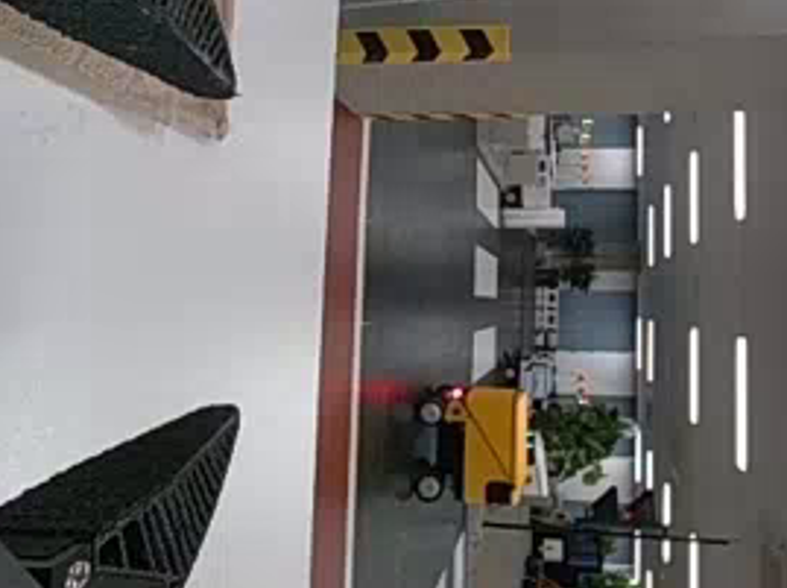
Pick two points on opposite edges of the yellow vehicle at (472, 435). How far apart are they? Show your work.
Real size ≈ 74.1 cm
Edge pixels: (472, 387), (472, 501)
Apparent size = 501 − 387 = 114 px
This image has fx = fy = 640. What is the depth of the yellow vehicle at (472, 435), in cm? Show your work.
Distance = focal length × real size / apparent size = 640 × 74.1 / 114 = 416.0 cm
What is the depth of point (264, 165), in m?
0.46
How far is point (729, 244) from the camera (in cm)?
686.0
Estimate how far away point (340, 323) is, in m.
3.01
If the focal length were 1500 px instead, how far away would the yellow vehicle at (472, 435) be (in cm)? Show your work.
Distance = focal length × real size / apparent size = 1500 × 74.1 / 114 = 975.0 cm
